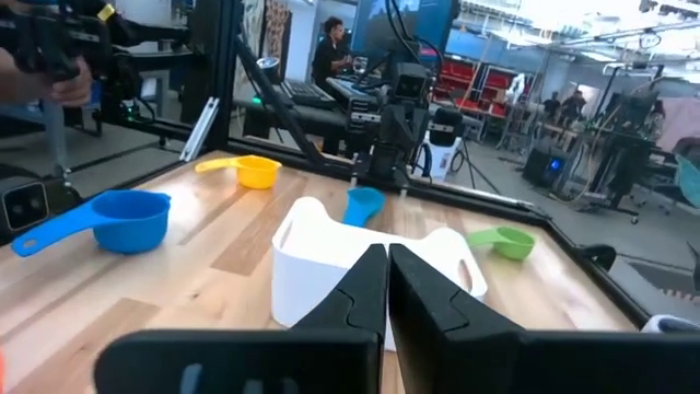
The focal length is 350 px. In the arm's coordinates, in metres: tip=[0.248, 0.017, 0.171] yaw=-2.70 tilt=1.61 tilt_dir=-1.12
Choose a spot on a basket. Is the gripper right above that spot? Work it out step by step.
Basket: pixel (317, 279)
Spot straight below the gripper: below the image
Error right in the image: about -0.019 m
Error up in the image: about 0.163 m
Image right, in the arm's axes = (cos(yaw), sin(yaw)) = (cos(-2.70), sin(-2.70)) = (-0.904, -0.427)
Image up, in the arm's axes = (-sin(yaw), cos(yaw)) = (0.427, -0.904)
Move = error right * image right + error up * image up = -0.019 * (-0.904, -0.427) + 0.163 * (0.427, -0.904) = (0.087, -0.139) m
Goal = tip + move = (0.248, 0.017) + (0.087, -0.139) = (0.335, -0.122) m
Length of the move = sqrt(0.087^2 + (-0.139)^2) = 0.164 m
Lined up (within 0.02 m)? 0.164 >= 0.02, so no
